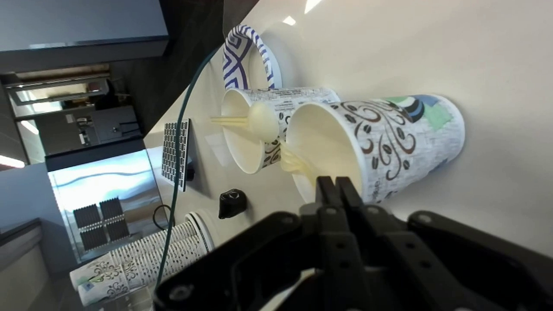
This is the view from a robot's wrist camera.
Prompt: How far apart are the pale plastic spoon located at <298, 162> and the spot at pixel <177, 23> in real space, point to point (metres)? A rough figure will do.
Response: Around 3.71 m.

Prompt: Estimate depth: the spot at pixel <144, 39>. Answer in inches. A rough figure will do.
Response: I'd say 142 in.

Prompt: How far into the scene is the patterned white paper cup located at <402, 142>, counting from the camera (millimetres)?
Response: It's 189 mm away.

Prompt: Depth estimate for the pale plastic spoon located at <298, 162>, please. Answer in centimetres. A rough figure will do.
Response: I'd estimate 24 cm.

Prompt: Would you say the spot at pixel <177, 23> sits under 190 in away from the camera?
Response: yes

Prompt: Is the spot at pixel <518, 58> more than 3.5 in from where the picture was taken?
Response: yes

